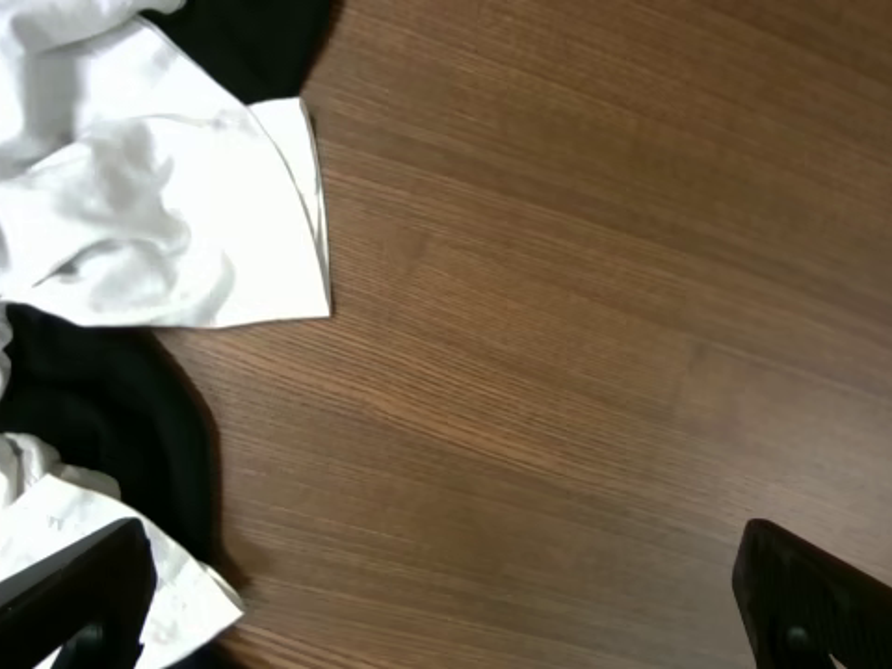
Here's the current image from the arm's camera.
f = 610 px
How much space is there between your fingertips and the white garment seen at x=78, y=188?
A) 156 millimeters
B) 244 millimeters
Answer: B) 244 millimeters
